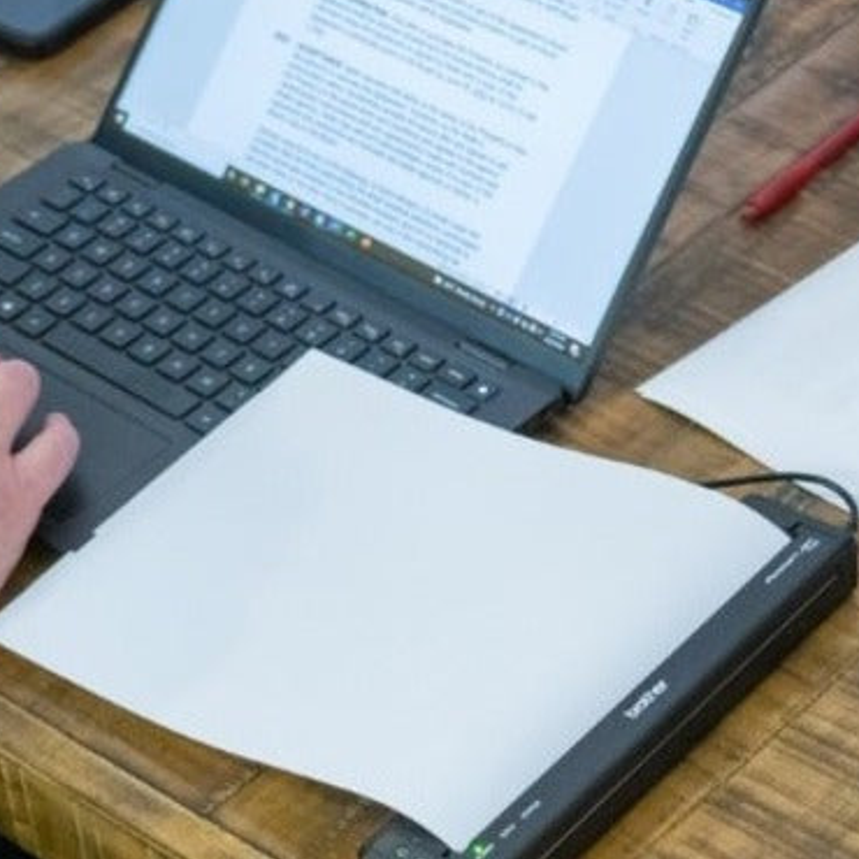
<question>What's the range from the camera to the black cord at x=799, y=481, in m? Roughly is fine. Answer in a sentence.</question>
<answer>It's about 2.1 m away.</answer>
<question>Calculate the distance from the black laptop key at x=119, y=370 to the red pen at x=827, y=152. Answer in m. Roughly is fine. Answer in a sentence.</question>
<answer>It comes to 0.4 m.</answer>
